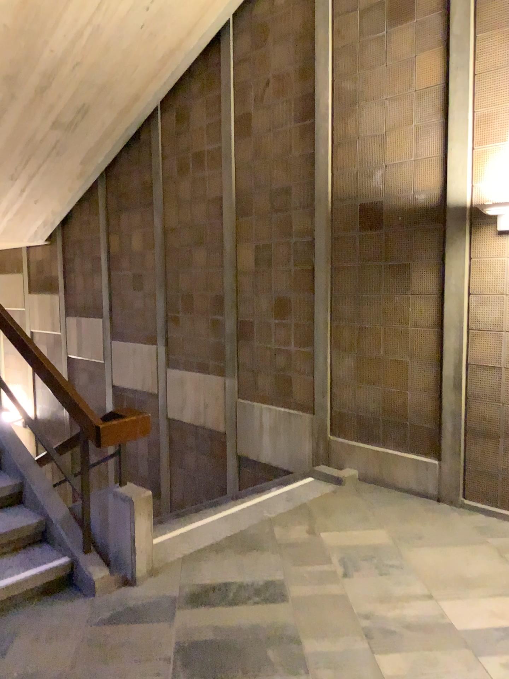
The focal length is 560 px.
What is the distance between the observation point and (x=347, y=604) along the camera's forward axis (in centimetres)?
293

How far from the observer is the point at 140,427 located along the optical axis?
3.19 metres

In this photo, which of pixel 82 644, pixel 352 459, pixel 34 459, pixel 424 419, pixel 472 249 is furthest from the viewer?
pixel 352 459

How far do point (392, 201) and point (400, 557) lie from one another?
8.59 feet

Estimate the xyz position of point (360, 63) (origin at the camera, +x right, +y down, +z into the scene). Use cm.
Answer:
(87, -217, 456)

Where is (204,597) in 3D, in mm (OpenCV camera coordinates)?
(-263, 1414, 3012)

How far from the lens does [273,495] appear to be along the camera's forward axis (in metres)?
4.43

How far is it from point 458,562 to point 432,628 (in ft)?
2.37

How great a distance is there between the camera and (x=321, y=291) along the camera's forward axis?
4961 millimetres

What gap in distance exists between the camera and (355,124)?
4.64 m

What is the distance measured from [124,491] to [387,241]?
2.76m

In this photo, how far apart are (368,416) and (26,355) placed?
278 centimetres

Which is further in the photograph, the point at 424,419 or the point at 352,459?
the point at 352,459

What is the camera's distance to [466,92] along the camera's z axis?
3941mm

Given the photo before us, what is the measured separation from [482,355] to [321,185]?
1.97m

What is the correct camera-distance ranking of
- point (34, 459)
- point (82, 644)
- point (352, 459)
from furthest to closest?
point (352, 459), point (34, 459), point (82, 644)

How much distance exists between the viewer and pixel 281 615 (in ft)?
9.30

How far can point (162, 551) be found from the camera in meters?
3.44

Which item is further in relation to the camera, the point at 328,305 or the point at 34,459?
the point at 328,305

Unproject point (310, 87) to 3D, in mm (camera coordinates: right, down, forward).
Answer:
(497, -2139, 4934)

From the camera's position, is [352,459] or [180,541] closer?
[180,541]

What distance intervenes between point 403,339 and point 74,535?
109 inches

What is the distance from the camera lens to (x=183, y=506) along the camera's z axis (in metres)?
4.95
